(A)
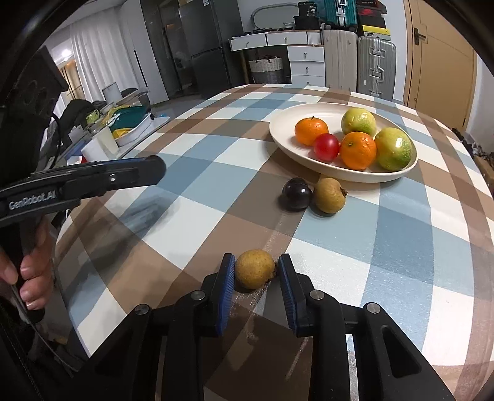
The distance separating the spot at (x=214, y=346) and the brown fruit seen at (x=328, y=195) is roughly 15cm.
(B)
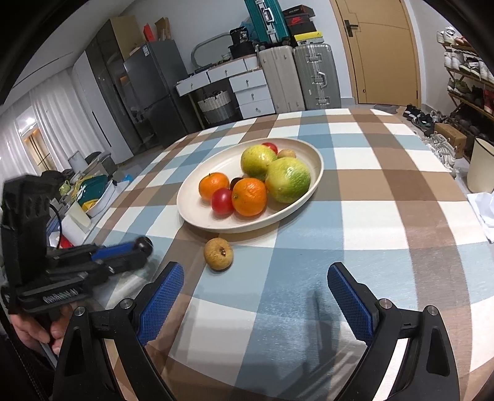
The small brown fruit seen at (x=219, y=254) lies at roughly 18cm from the camera.
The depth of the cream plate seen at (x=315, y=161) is 25cm.
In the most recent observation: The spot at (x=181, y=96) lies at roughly 198cm from the camera.
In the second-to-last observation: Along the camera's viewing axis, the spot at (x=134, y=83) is 246cm out.
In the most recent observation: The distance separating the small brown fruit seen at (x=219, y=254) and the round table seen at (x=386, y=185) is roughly 23cm.
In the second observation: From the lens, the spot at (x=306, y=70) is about 145cm away.
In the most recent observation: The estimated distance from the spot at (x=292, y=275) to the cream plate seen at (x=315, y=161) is 17cm.
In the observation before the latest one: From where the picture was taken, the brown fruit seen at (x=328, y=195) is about 15cm away.
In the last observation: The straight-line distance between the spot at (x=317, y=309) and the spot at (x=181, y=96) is 265cm.
